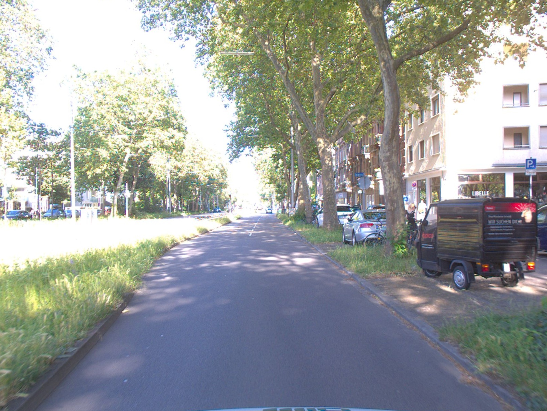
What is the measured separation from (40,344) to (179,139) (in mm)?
65939

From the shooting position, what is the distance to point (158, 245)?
18.2m

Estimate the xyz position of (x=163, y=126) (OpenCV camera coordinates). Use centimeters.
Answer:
(-1400, -960, 7038)

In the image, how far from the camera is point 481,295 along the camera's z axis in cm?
868

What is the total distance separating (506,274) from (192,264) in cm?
796

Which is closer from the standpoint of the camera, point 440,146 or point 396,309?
point 396,309

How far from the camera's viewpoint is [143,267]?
39.0 feet

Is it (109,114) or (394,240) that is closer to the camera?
(394,240)

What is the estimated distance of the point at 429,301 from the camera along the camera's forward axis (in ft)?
27.4

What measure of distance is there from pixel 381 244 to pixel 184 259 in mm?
5840

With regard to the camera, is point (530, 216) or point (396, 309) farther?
point (530, 216)

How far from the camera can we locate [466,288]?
31.7ft

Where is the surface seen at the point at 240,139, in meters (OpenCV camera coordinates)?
(-3.57, -6.74, 59.31)

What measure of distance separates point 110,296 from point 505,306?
5.12m

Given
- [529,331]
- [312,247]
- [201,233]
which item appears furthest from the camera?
[201,233]

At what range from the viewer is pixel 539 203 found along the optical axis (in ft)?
31.7

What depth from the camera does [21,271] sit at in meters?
8.93

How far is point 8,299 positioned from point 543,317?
6.61 m

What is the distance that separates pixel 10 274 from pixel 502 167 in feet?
121

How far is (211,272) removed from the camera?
12981 millimetres

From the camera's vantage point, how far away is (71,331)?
6010mm

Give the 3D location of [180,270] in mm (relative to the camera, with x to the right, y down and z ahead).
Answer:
(-2269, 1501, 13461)

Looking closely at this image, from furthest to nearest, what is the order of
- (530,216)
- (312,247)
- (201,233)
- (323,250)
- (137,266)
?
1. (201,233)
2. (312,247)
3. (323,250)
4. (137,266)
5. (530,216)
